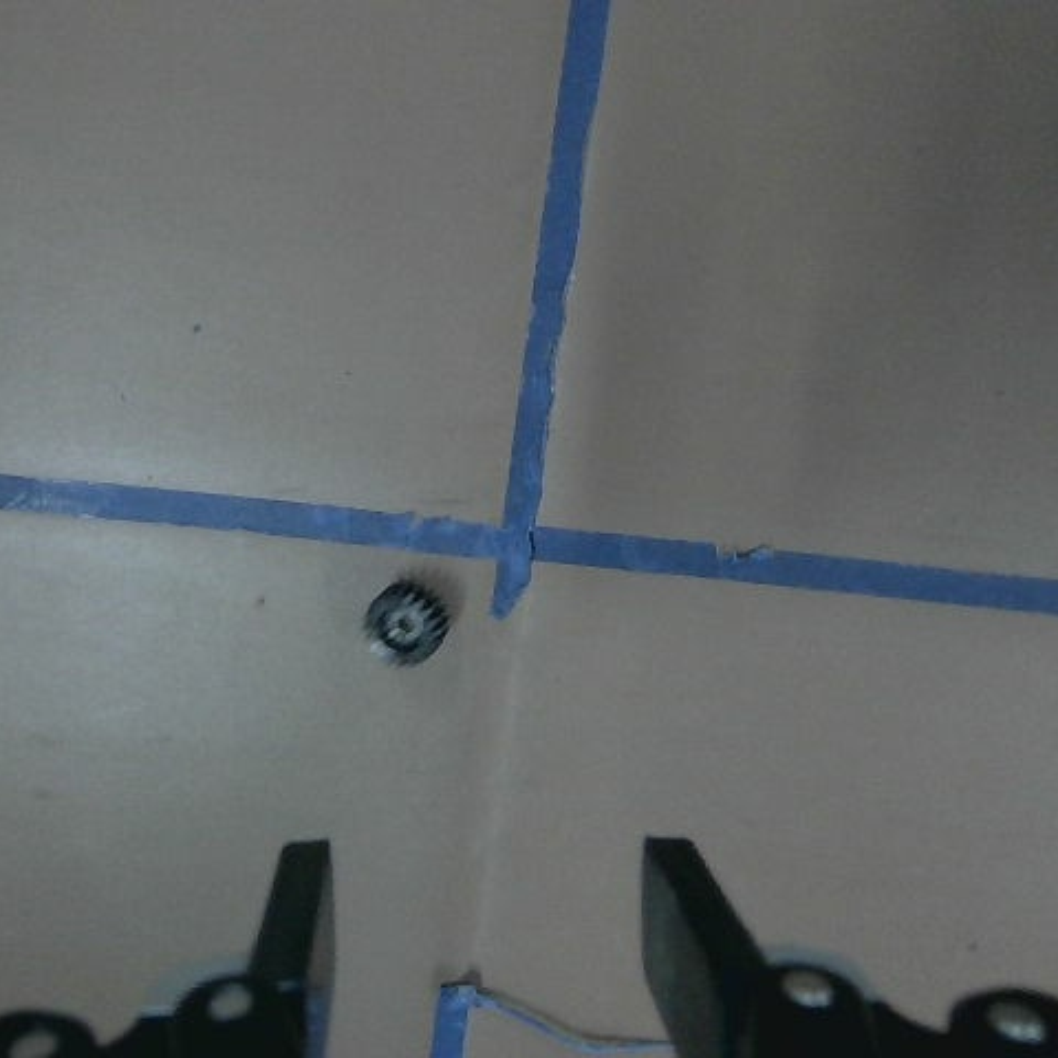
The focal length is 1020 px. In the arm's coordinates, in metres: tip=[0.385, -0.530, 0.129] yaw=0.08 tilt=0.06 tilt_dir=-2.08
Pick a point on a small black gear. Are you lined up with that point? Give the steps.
Small black gear: pixel (408, 618)
Going straight down, the gripper lands at: (470, 665)
Gap right in the image ≈ -0.018 m
Gap up in the image ≈ 0.015 m
Image right, in the arm's axes = (cos(yaw), sin(yaw)) = (cos(0.08), sin(0.08)) = (0.997, 0.080)
Image up, in the arm's axes = (-sin(yaw), cos(yaw)) = (-0.080, 0.997)
Move = gap right · image right + gap up · image up = -0.018 · (0.997, 0.080) + 0.015 · (-0.080, 0.997) = (-0.019, 0.014) m
New position = tip + move = (0.385, -0.530) + (-0.019, 0.014) = (0.366, -0.516) m
Length of the move = √((-0.019)² + 0.014²) = 0.024 m
Lined up (within 0.02 m)? 0.024 ≥ 0.02, so no
